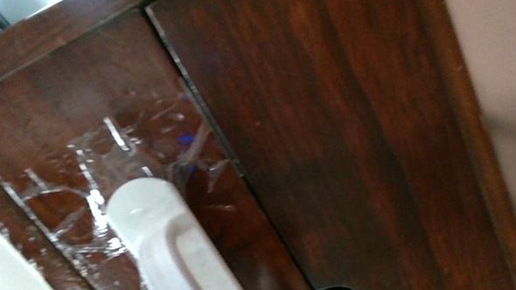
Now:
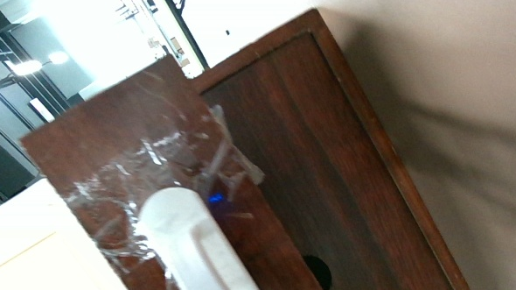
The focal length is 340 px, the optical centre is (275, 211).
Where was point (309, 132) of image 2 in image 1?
[356, 87]
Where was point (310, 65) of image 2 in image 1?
out of view
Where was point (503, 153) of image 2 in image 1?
out of view
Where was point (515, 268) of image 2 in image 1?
out of view
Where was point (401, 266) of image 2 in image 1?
out of view
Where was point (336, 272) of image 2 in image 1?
out of view
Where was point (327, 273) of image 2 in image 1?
out of view
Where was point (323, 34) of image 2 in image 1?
out of view
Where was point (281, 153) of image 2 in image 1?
[306, 122]
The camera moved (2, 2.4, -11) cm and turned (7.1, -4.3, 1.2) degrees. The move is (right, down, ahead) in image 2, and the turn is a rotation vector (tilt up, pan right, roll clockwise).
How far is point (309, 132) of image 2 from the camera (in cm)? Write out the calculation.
Same point in image 1: (356, 87)
Lens distortion: small
With the camera's turn undone = (356, 87) rotated by (-7.1, 4.3, -1.2) degrees = (378, 129)
Disparity in x = 378 - 309 = 69 px
Pixels from centre = 378 - 275 = 103 px
Depth = (focal length * move right - pixels from centre * move ahead) / disparity = (340 * 2 - 103 * (-11)) / 69 = (680 - (-1133)) / 69 = 1813 / 69 = 26.3 cm
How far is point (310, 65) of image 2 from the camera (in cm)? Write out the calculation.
Same point in image 1: out of view, so can't triangulate
Depth ≈ 25.4 cm
